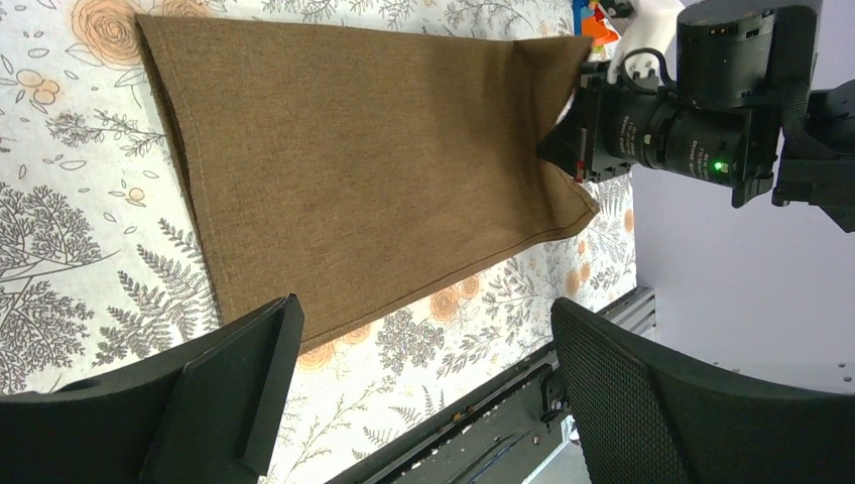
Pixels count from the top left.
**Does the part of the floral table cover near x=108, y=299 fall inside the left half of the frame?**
yes

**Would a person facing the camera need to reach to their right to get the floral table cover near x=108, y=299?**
yes

